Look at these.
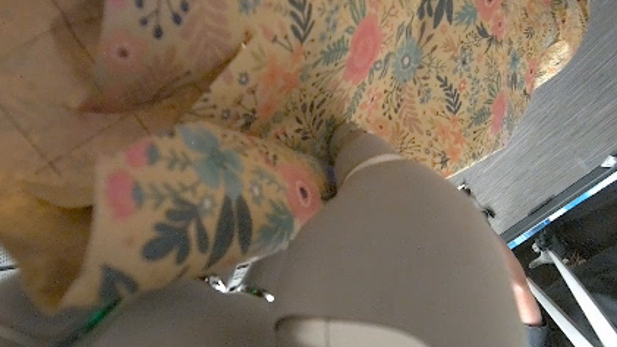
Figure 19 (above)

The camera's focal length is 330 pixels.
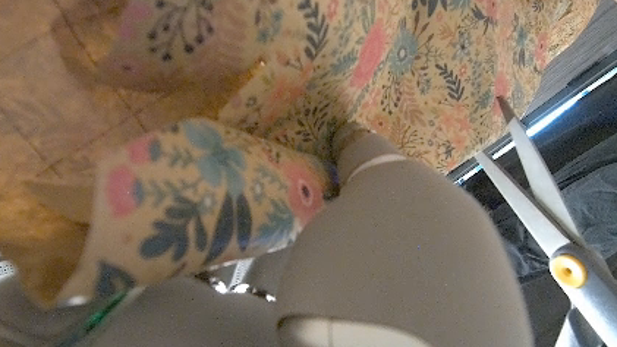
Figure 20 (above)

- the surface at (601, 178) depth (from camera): 1.04 m.
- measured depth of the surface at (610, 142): 1.10 m.
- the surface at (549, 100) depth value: 1.61 m.
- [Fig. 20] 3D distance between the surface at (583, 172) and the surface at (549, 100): 0.60 m.
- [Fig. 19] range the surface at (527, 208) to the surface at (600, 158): 0.35 m.
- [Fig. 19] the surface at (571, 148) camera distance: 1.60 m.
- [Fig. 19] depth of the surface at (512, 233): 1.76 m.
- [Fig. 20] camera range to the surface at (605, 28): 1.47 m.
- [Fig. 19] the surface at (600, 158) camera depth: 1.52 m.
